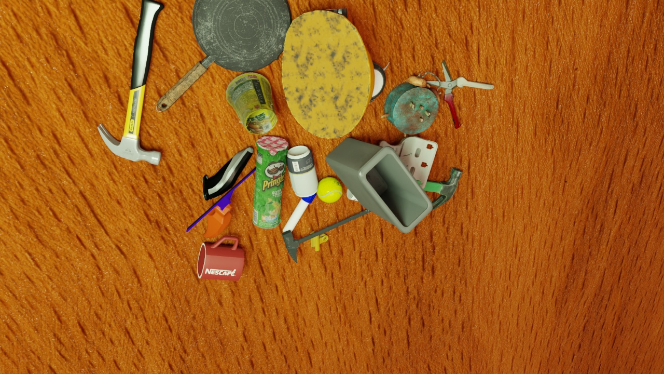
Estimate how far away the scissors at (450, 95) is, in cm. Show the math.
Edge pixels: (493, 85), (455, 128)
Actual size across the line of sight ≈ 14.7 cm
Size in pixels = √((493 − 455)² + (128 − 85)²) = 57 px
Focal length ≈ 480 px
Distance from the camera = focal length × actual size ÷ size in pixels = 480 × 14.7 ÷ 57 = 123.8 cm
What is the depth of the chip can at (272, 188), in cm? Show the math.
Edge pixels: (272, 135), (267, 229)
Actual size across the line of sight ≈ 22.2 cm
Size in pixels = √((272 − 267)² + (229 − 135)²) = 94 px
Distance from the camera = focal length × actual size ÷ size in pixels = 480 × 22.2 ÷ 94 = 113.4 cm
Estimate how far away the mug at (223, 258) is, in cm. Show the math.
Edge pixels: (197, 258), (244, 258)
Actual size across the line of sight ≈ 11.7 cm
Size in pixels = 244 − 197 = 47 px
Distance from the camera = focal length × actual size ÷ size in pixels = 480 × 11.7 ÷ 47 = 119.5 cm
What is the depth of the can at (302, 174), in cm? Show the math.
Edge pixels: (297, 145), (307, 197)
Actual size across the line of sight ≈ 12.7 cm
Size in pixels = √((307 − 297)² + (197 − 145)²) = 53 px
Distance from the camera = focal length × actual size ÷ size in pixels = 480 × 12.7 ÷ 53 = 115.0 cm
